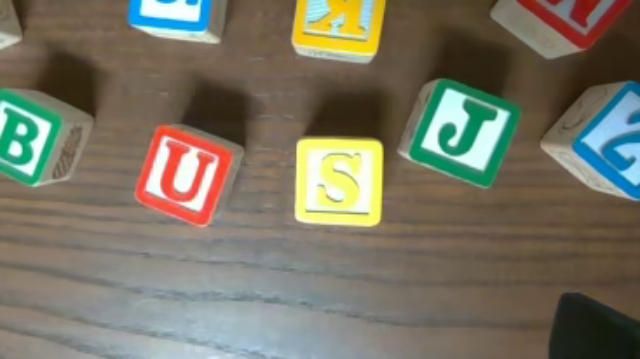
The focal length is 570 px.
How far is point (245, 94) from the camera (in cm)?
23.2
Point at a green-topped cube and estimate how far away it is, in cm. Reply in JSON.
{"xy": [457, 136], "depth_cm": 19.2}
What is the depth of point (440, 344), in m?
0.226
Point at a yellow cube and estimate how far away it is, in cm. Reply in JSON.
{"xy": [339, 190], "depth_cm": 19.9}
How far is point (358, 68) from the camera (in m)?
0.225
